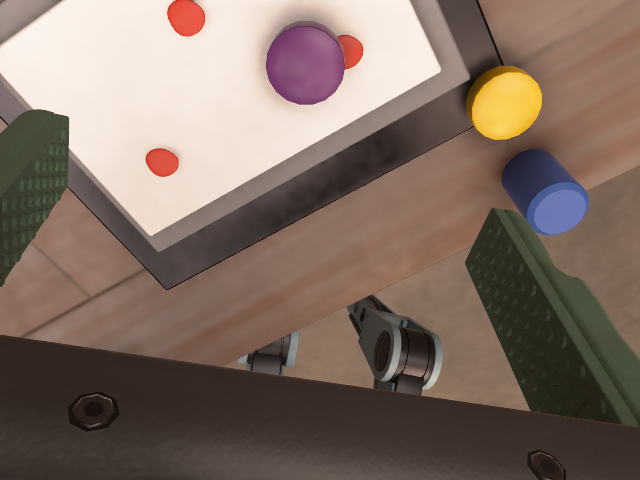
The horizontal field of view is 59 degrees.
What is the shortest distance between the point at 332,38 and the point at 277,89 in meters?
0.038

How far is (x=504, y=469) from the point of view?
0.210 feet

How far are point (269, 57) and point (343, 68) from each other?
3.7 centimetres

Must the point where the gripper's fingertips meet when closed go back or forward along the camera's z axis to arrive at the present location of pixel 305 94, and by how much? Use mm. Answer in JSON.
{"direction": "forward", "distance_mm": 138}

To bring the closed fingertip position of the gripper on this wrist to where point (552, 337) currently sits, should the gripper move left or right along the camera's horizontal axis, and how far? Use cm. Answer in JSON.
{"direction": "right", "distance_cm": 5.7}

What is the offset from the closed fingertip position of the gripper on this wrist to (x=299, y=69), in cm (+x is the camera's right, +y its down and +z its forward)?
(-0.1, -7.3, 13.1)

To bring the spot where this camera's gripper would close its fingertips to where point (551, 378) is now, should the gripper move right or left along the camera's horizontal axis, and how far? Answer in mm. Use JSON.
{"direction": "right", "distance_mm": 56}

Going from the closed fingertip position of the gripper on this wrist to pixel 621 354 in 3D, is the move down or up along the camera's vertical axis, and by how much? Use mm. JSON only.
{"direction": "down", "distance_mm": 34}

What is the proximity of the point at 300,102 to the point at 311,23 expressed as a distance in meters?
0.039

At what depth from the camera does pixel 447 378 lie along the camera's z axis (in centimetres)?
160.1

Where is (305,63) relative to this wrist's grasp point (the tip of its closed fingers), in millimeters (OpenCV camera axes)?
(2, -76, 130)

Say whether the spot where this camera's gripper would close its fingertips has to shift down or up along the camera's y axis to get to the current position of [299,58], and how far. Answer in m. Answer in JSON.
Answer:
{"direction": "up", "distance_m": 0.078}

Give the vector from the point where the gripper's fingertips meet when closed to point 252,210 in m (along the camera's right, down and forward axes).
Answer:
(-0.034, -0.007, 0.212)

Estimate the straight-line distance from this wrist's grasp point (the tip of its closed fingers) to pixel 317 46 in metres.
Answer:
0.150

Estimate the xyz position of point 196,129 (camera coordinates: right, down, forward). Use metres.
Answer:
(-0.069, -0.062, 0.317)

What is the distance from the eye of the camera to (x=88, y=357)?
6.2 cm

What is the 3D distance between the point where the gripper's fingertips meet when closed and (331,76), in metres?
0.151

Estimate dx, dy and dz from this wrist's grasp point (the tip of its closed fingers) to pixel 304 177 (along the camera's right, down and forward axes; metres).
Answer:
(-0.001, -0.027, 0.201)

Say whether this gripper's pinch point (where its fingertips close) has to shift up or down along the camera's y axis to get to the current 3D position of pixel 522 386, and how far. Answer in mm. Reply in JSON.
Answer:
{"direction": "down", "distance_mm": 44}

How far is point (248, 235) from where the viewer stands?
374 millimetres
